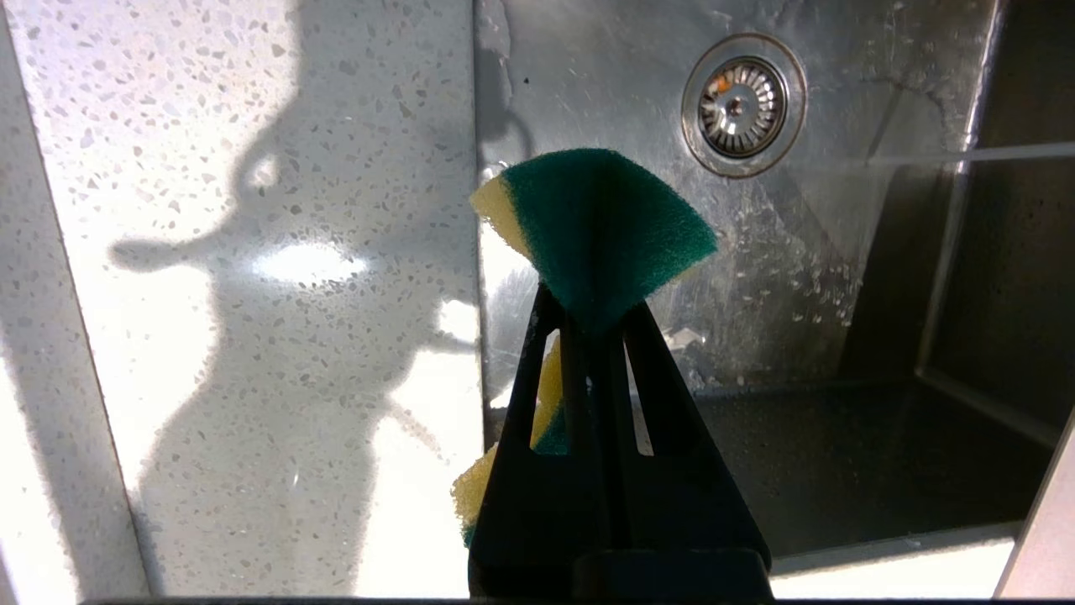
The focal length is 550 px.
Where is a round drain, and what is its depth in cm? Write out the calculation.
Location: (744, 95)
Endpoints: (744, 34), (744, 176)
Size in pixels = 176 - 34 = 142 px
Physical size ~ 11.8 cm
Distance = focal length * physical size / size in pixels = 550 * 11.8 / 142 = 45.7 cm
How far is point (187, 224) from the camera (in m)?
0.21
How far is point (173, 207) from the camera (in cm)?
20.7
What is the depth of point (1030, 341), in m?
0.48
